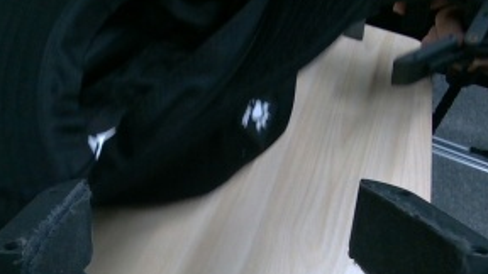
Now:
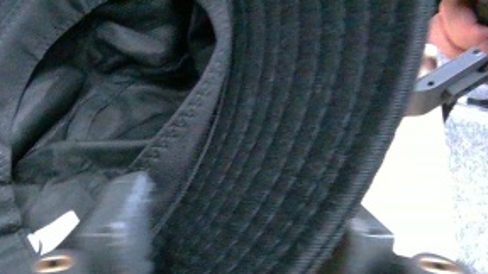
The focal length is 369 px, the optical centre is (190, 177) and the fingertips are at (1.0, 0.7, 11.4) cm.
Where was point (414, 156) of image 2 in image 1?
[406, 130]
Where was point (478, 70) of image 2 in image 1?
[453, 52]
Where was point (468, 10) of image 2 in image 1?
[456, 21]
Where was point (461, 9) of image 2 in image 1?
[451, 20]
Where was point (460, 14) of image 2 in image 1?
[450, 24]
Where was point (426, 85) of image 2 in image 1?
[411, 59]
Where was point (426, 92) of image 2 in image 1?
[411, 63]
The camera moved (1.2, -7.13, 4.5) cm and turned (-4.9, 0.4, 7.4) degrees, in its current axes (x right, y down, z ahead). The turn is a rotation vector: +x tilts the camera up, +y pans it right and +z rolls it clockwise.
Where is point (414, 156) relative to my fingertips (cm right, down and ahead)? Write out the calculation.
In image 1: (406, 130)
Lens distortion: small
Corrected for the turn = (406, 130) rotated by (4.9, -0.4, -7.4) degrees = (396, 70)
Parallax in y = 70 - 156 = -86 px
Pixels from centre = 70 - 177 = -107 px
Depth = (focal length * move down - pixels from centre * move ahead) / parallax = (369 * (-7.13) - (-107) * 4.5) / (-86) = (-2630.97 - (-481.5)) / (-86) = -2149.47 / (-86) = 25.0 cm
Right of the camera = (x - centre x) * depth / focal length = (414 - 190) * 25.0 / 369 = 15.2 cm
Down from the camera = (y - centre y) * depth / focal length = (156 - 177) * 25.0 / 369 = -1.4 cm
Offset = (right, down, depth) - fingertips = (15.2, -1.4, 25.0) - (1.0, 0.7, 11.4) = (14.2, -2.1, 13.6) cm
Between the fingers? no
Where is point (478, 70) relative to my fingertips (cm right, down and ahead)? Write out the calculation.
In image 1: (453, 52)
Lens distortion: small
Corrected for the turn = (453, 52) rotated by (4.9, -0.4, -7.4) degrees = (438, -18)
Parallax in y = -18 - 70 = -88 px
Pixels from centre = -18 - 177 = -195 px
Depth = (focal length * move down - pixels from centre * move ahead) / parallax = (369 * (-7.13) - (-195) * 4.5) / (-88) = (-2630.97 - (-877.5)) / (-88) = -1753.47 / (-88) = 19.9 cm
Right of the camera: about 15.8 cm
Down from the camera: about -5.9 cm
Offset = (right, down, depth) - fingertips = (15.8, -5.9, 19.9) - (1.0, 0.7, 11.4) = (14.8, -6.6, 8.5) cm
Between the fingers? no
